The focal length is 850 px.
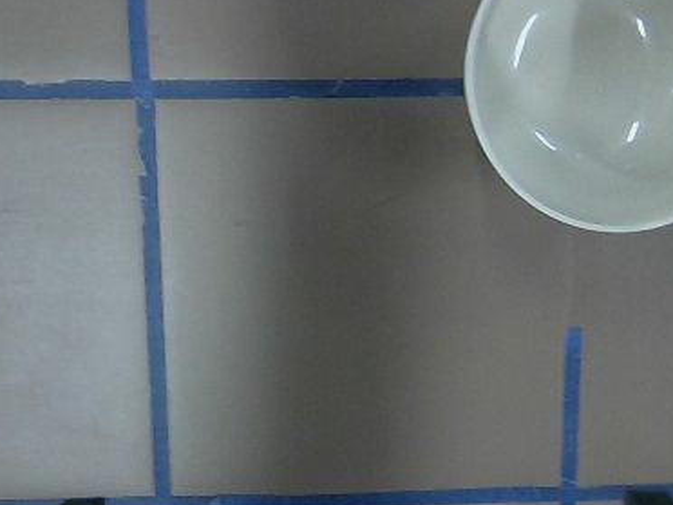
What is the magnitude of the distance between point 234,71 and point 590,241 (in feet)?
0.740

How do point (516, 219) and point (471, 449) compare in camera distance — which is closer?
point (516, 219)

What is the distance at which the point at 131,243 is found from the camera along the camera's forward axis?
47.3cm

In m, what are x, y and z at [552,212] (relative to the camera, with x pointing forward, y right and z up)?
(0.424, 0.107, 0.020)

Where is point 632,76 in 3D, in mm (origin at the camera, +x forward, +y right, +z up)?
(472, 164, 98)

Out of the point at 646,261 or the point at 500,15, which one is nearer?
the point at 500,15

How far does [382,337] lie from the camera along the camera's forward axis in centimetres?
49.9

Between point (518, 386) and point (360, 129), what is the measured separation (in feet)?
0.595

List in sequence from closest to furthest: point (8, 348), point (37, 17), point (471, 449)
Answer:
point (37, 17) → point (8, 348) → point (471, 449)

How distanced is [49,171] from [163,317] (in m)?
0.104

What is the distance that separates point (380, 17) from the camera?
451 mm

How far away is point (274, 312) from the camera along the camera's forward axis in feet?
1.608

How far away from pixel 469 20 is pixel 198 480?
310 mm

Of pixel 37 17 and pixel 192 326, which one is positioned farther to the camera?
pixel 192 326

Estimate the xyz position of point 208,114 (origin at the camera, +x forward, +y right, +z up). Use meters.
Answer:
(0.458, -0.070, 0.075)

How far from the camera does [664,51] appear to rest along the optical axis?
0.469 metres

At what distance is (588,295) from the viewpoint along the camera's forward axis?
503mm

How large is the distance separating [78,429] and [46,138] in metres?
0.173

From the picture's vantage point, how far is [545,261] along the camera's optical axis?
49.6 cm

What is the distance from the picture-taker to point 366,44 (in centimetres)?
45.4

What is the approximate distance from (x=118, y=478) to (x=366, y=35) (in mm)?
297

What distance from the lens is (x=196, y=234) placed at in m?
0.475

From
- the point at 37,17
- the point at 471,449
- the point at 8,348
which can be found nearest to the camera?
the point at 37,17
